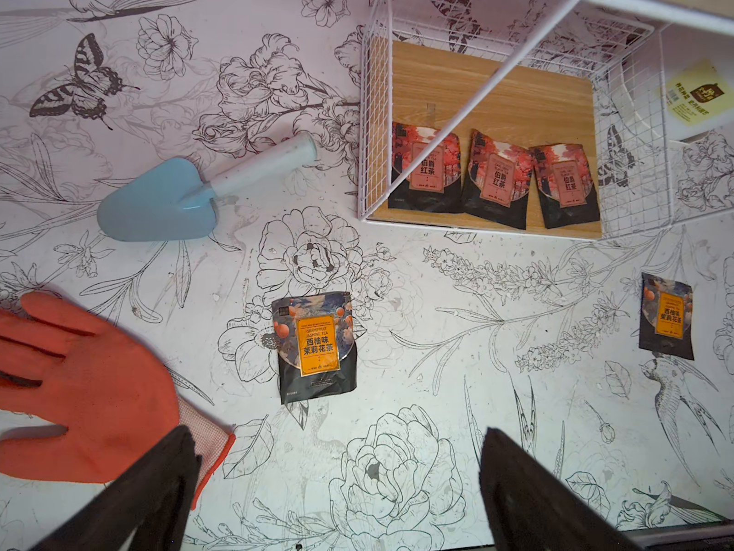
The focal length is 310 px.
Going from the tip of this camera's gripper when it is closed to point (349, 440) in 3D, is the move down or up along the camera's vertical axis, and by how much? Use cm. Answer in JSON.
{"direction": "down", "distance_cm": 9.9}

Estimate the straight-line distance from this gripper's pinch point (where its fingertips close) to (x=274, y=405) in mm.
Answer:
213

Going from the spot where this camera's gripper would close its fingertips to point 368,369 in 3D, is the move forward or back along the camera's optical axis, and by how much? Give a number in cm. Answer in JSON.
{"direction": "forward", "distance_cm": 21.5}

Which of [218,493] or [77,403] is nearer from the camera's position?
[77,403]

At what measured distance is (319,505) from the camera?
28.7cm

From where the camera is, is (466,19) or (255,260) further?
(466,19)

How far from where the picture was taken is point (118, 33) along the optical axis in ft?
0.892

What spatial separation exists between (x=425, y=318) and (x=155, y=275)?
0.866 ft

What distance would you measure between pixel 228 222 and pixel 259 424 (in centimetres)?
17.9

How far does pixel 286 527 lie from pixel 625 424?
39.0 cm

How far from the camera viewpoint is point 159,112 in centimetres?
27.7

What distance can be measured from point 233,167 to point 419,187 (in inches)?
7.20

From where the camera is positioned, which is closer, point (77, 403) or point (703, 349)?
point (77, 403)

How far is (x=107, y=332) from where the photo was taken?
24.3 cm

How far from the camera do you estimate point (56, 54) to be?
0.838ft

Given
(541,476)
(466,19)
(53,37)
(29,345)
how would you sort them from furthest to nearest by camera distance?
(466,19) → (53,37) → (29,345) → (541,476)

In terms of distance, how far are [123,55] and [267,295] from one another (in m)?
0.256

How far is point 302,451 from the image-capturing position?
0.940 ft

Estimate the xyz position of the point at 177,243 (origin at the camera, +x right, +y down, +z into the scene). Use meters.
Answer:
(-0.177, -0.028, 0.272)

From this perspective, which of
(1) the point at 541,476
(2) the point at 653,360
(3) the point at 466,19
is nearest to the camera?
(1) the point at 541,476

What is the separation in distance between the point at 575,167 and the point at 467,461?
0.331m

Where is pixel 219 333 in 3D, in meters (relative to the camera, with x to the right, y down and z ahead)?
(-0.138, 0.050, 0.275)

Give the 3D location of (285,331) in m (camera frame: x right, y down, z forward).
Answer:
(-0.079, 0.049, 0.286)

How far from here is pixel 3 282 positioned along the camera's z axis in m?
0.231

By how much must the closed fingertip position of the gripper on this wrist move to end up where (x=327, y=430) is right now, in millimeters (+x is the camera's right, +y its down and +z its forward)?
(-30, 90, 199)

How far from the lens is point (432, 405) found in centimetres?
32.6

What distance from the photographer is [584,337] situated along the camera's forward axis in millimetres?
384
